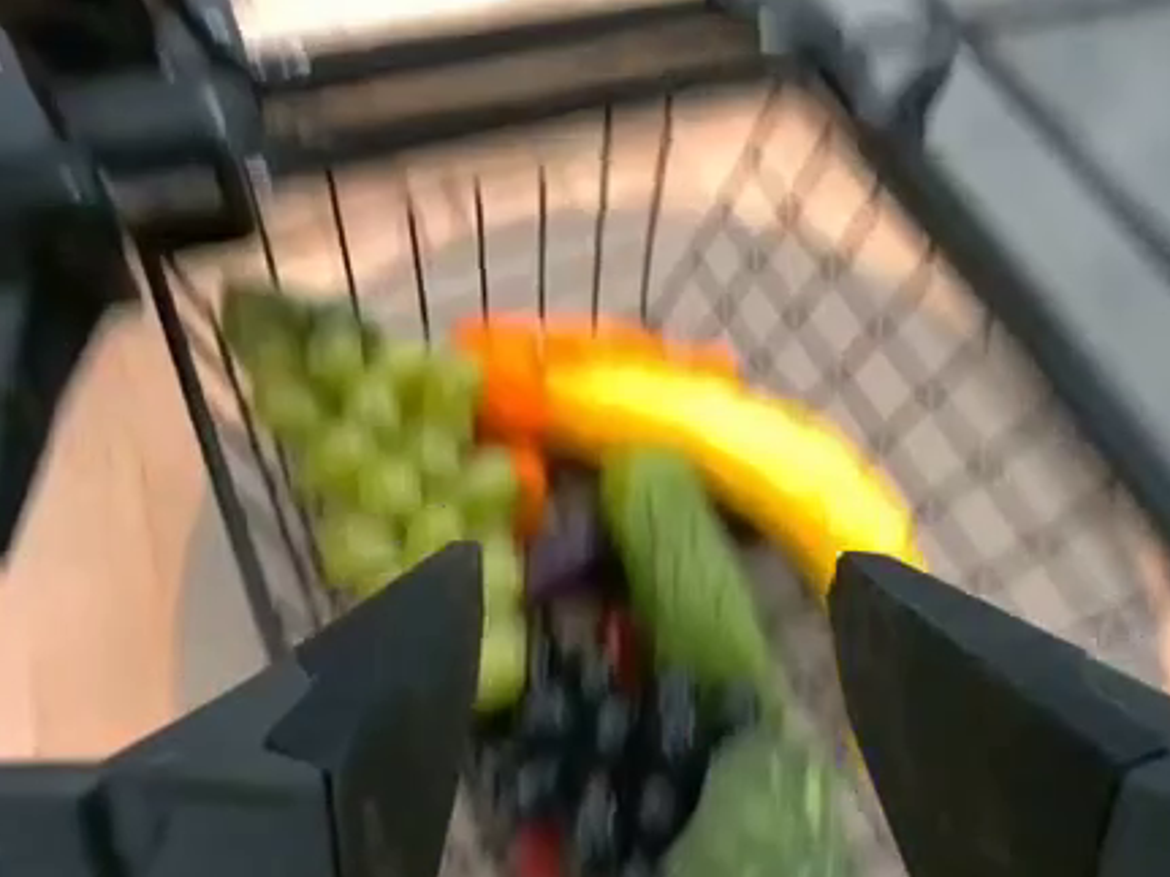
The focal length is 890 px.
Question: At which pixel can you see a yellow banana, and how far away, in metres?
Answer: x=739, y=446, 0.30 m

